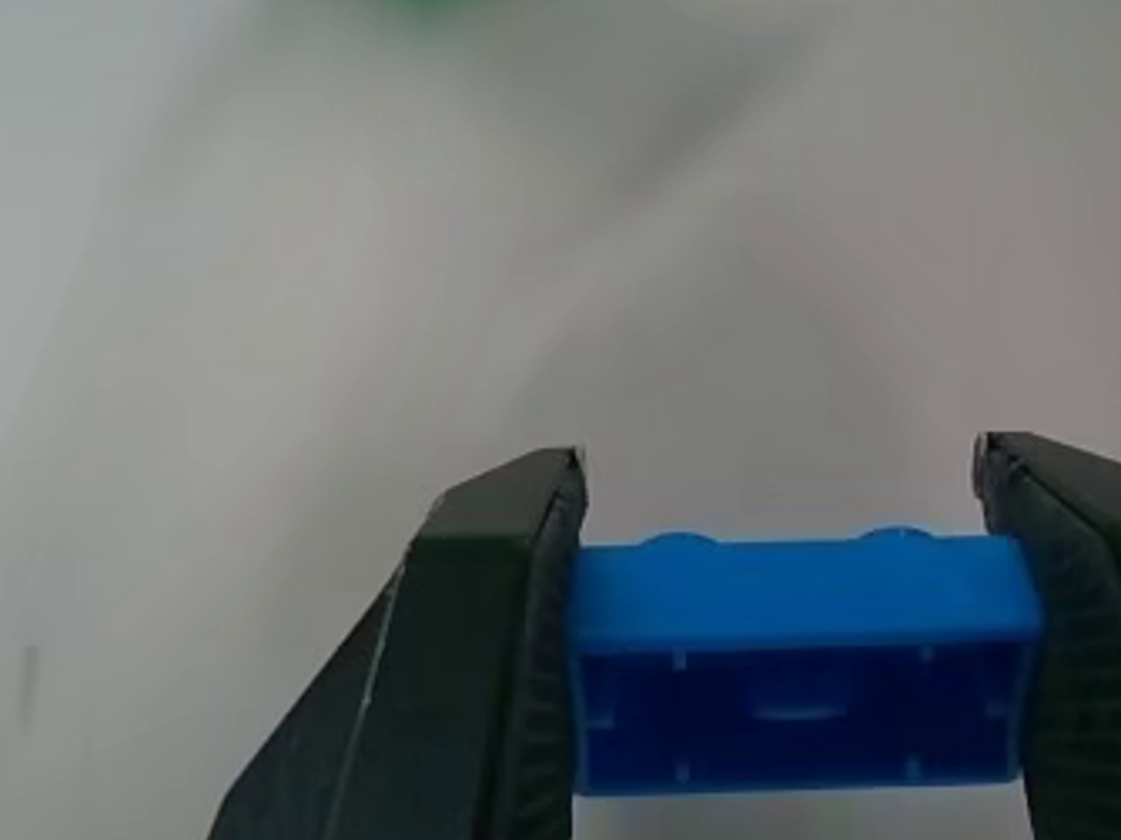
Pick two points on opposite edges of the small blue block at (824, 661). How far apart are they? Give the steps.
Physical size ~ 2.8 cm
Opposite edges: (577, 666), (1029, 658)
Apparent size = sqrt((1029 - 577)**2 + (666 - 658)**2) = 452 px
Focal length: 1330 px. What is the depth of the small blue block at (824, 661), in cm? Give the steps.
Depth = focal length * physical size / apparent size = 1330 * 2.8 / 452 = 8.2 cm
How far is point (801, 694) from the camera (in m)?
0.084
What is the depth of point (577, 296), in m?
0.128
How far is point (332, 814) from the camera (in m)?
0.062
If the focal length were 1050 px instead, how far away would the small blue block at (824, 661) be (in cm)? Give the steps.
Depth = focal length * physical size / apparent size = 1050 * 2.8 / 452 = 6.5 cm
